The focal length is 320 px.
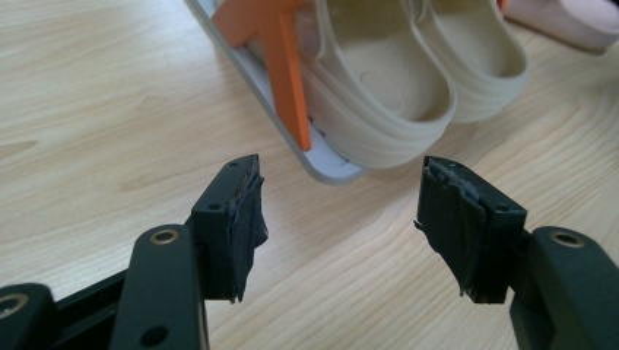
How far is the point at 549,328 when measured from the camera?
0.06 meters

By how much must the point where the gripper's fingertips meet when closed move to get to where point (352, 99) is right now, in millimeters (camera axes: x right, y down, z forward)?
(17, -49, 86)

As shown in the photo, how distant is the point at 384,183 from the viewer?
243 mm

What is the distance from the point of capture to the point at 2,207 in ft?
0.59

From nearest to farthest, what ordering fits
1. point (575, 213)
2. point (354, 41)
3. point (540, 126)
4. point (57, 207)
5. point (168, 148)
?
point (57, 207) → point (168, 148) → point (354, 41) → point (575, 213) → point (540, 126)

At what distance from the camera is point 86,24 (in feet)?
0.82

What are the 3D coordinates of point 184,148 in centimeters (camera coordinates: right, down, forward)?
(-8.7, -1.9, 22.0)

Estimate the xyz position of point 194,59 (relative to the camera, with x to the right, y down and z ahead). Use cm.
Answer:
(-9.4, -9.5, 25.7)

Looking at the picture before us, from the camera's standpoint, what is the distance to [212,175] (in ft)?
0.71

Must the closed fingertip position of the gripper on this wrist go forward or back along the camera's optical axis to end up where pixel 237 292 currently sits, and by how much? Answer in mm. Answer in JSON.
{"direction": "back", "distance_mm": 34}

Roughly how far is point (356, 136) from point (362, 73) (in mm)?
57

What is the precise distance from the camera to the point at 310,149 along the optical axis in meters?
0.23

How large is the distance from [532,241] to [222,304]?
16.2 cm

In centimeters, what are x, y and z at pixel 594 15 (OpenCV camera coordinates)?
(34.2, -19.2, 37.9)

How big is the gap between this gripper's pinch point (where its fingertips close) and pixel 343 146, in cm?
11.4

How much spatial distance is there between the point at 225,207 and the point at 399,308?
6.71 inches

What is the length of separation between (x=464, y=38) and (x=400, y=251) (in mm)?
173

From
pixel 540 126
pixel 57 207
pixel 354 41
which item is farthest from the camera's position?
pixel 540 126

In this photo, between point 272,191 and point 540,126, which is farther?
point 540,126

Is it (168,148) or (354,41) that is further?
(354,41)

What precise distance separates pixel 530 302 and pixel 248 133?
0.20m

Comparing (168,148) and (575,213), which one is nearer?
(168,148)

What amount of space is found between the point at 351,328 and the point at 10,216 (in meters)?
0.21

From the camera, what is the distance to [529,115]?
31.9 cm

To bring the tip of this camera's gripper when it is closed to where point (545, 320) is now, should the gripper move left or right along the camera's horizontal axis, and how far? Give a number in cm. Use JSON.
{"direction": "right", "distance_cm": 3.8}

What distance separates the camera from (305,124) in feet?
0.71

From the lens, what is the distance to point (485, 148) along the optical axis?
28.4 centimetres
